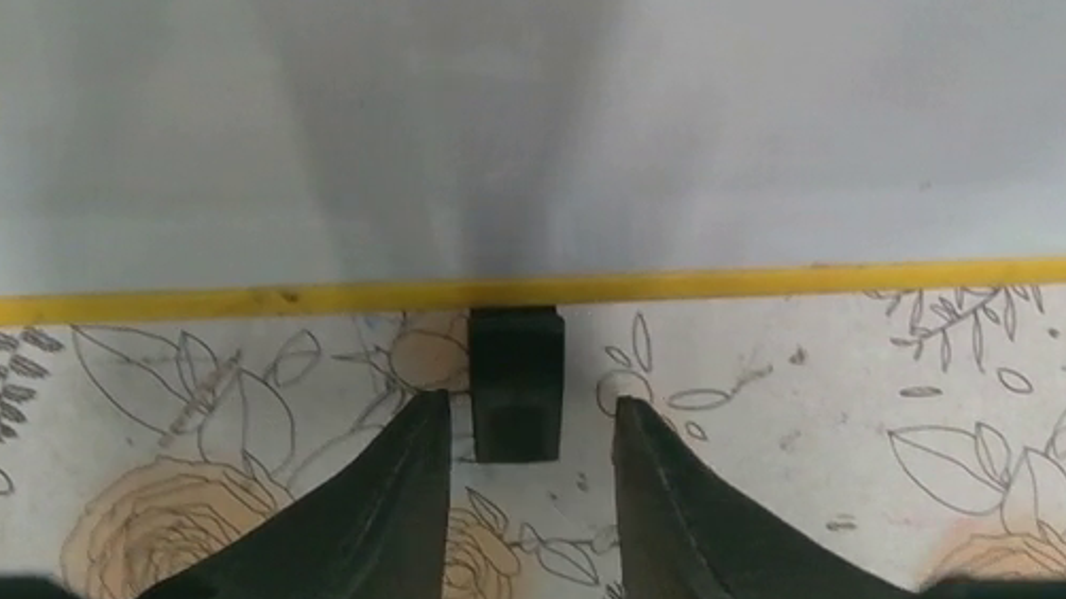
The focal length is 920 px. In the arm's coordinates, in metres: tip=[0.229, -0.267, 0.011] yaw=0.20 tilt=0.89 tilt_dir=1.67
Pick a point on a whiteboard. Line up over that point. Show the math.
Whiteboard: pixel (98, 39)
Where the gripper would land: (536, 420)
Error right in the image ≈ -0.068 m
Error up in the image ≈ 0.060 m
Image right, in the arm's axes = (cos(yaw), sin(yaw)) = (cos(0.20), sin(0.20)) = (0.980, 0.199)
Image up, in the arm's axes = (-sin(yaw), cos(yaw)) = (-0.199, 0.980)
Move = error right × image right + error up × image up = -0.068 × (0.980, 0.199) + 0.060 × (-0.199, 0.980) = (-0.079, 0.045) m
Target = tip + move = (0.229, -0.267) + (-0.079, 0.045) = (0.150, -0.222) m
Distance to move = √((-0.079)² + 0.045²) = 0.091 m
Lined up already (within 0.02 m)? 0.091 ≥ 0.02, so no
